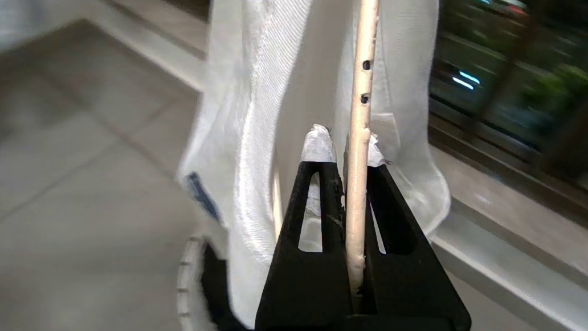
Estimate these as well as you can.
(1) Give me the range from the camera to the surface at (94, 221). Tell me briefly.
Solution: Roughly 98.8 cm.
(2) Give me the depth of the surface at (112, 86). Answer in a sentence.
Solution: The surface at (112, 86) sits about 130.2 cm away.
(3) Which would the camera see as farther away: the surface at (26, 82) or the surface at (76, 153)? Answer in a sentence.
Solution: The surface at (26, 82) sits farther back.
